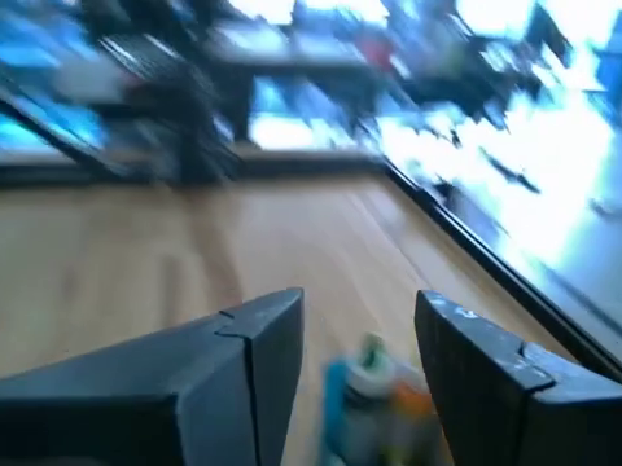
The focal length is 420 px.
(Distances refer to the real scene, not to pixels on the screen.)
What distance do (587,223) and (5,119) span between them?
3057 millimetres

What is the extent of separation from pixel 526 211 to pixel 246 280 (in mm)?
2727

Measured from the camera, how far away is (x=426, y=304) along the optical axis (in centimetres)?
9.4

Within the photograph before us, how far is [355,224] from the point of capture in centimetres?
64.4

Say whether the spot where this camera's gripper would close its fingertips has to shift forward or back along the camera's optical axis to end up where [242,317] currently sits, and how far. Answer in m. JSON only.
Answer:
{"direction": "back", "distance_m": 0.024}

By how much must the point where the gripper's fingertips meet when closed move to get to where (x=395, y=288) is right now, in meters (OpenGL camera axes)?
(0.091, -0.049, -0.408)

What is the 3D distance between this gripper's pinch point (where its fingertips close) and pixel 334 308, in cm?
37.2

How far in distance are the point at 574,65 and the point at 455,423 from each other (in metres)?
4.22

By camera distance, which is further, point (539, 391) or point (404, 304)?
point (404, 304)

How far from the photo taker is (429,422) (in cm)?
29.7

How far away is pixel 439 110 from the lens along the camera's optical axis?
3.29 metres

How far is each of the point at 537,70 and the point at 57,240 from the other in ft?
12.16

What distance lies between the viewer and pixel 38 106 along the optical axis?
63.2cm

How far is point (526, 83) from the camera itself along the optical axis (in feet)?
10.78

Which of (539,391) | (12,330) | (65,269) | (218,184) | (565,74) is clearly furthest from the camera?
(565,74)

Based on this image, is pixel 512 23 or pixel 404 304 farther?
pixel 512 23

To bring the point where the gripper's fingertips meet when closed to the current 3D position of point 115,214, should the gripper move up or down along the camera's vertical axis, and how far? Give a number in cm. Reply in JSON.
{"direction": "up", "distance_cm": 4.6}

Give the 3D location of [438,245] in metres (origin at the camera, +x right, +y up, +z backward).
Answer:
(0.187, -0.018, -0.610)

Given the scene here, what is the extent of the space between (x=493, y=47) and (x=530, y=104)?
0.64 meters

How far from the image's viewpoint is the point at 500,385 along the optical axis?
64 millimetres

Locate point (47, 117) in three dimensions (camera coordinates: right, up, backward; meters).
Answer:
(-0.394, 0.174, -0.639)

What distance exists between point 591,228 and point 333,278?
276.3 cm

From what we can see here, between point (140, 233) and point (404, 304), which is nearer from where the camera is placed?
point (404, 304)

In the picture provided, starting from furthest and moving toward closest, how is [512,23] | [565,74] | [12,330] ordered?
[565,74]
[512,23]
[12,330]

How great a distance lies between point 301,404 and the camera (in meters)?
0.36

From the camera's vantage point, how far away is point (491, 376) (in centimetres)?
6.6

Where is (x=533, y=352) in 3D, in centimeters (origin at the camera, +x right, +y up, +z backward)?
(3.7, -2.0, -6.9)
